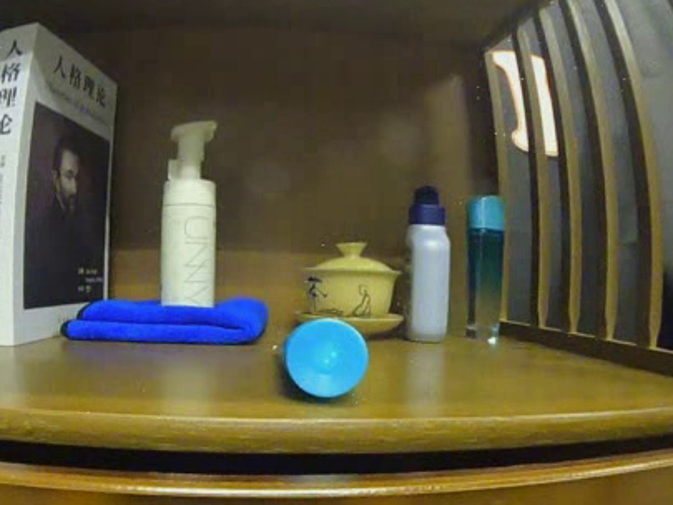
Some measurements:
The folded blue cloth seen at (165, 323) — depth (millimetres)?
364 millimetres, roughly.
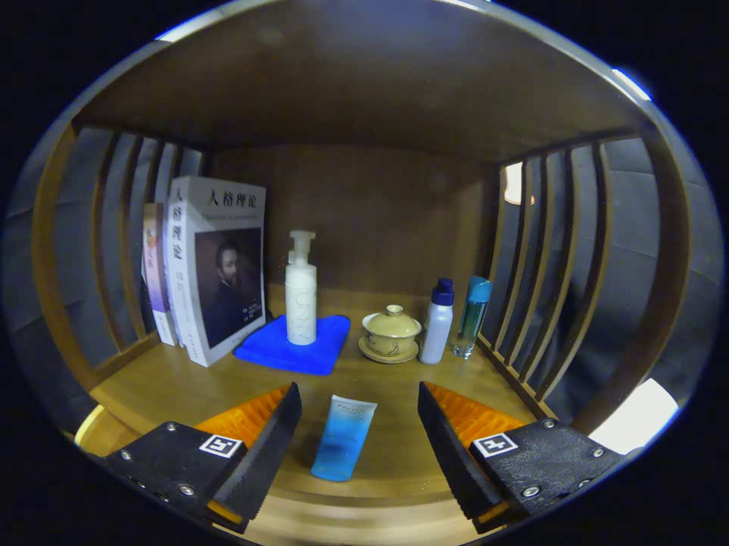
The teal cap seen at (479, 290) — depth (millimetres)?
330 millimetres, roughly.
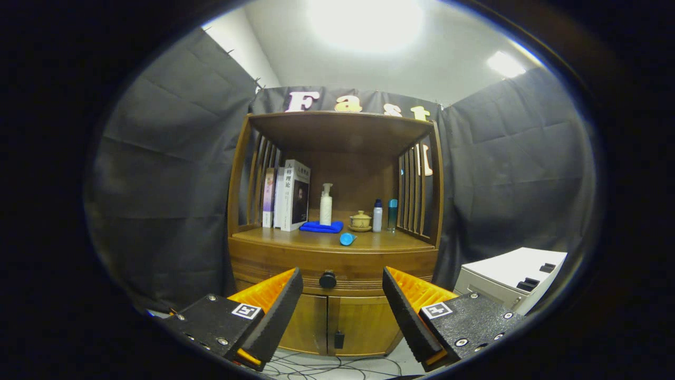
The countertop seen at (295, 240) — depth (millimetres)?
433 millimetres, roughly.
